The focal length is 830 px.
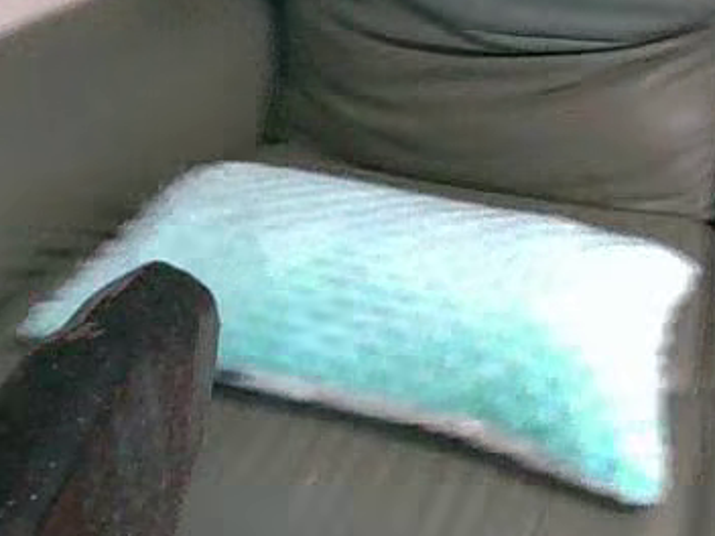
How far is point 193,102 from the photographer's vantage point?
85.7cm

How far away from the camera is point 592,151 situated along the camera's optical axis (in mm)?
814

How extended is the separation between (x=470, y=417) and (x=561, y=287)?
0.110 m

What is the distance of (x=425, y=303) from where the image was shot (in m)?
0.529

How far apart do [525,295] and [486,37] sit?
1.238 feet

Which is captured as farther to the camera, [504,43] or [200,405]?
[504,43]

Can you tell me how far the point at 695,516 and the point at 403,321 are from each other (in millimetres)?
219

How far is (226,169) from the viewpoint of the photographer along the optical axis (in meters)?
0.692

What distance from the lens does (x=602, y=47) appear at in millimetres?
793

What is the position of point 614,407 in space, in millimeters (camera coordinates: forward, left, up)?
(482, -155, -84)

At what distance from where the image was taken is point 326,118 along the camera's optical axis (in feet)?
2.934

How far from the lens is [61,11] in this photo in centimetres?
85.8

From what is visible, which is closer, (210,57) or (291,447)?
(291,447)

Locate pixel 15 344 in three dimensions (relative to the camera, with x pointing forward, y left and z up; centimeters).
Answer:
(63.2, 25.7, -5.7)

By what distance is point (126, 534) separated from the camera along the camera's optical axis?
7.3cm

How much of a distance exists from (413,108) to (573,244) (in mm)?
321

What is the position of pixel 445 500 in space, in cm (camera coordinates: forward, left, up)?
(50.5, -5.5, -14.5)

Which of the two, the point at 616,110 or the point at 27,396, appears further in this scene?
the point at 616,110

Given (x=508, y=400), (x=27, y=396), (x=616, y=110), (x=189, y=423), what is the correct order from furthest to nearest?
(x=616, y=110) → (x=508, y=400) → (x=189, y=423) → (x=27, y=396)

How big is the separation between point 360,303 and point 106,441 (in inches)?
18.52

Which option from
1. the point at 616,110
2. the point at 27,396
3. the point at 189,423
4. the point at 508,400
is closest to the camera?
the point at 27,396

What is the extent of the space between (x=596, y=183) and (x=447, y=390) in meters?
0.404

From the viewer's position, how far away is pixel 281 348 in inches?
21.27
